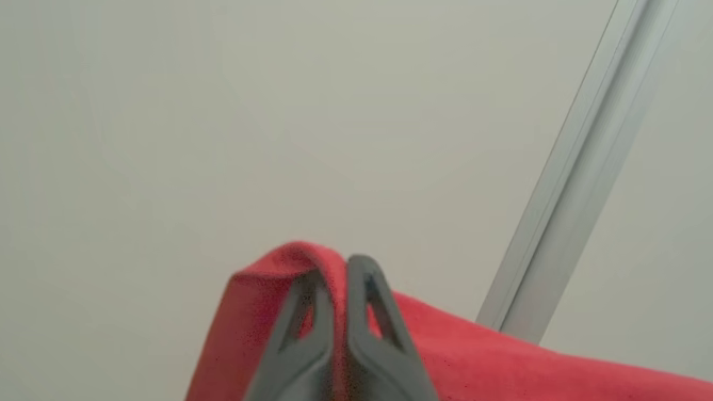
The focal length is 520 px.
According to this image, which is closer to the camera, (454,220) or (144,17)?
(144,17)

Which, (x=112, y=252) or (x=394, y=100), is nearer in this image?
(x=112, y=252)

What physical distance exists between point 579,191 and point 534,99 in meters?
0.094

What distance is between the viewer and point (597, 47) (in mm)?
494

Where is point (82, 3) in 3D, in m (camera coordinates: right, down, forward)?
(-0.198, -0.142, 0.378)

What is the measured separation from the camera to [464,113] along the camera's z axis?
0.471m

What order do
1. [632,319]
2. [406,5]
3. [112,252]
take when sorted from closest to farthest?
1. [112,252]
2. [406,5]
3. [632,319]

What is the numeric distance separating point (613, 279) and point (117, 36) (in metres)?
0.467

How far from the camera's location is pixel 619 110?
50.8 centimetres

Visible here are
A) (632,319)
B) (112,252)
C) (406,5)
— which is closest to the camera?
(112,252)

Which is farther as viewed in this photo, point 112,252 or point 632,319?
point 632,319

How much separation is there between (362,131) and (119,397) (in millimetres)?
289

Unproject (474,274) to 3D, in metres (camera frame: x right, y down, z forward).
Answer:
(0.103, 0.065, 0.452)

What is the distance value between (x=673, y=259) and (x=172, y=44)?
492 millimetres

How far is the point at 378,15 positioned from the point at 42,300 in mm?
341

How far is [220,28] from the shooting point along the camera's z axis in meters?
0.406

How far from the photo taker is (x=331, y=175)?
448 millimetres

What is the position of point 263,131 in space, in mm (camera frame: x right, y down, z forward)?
(-75, -55, 426)

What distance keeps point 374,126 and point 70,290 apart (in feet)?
0.891

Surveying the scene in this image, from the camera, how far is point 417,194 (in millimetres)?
466

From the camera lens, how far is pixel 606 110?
51.1 centimetres

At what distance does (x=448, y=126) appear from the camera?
46.9cm

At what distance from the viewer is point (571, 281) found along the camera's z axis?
1.531 feet
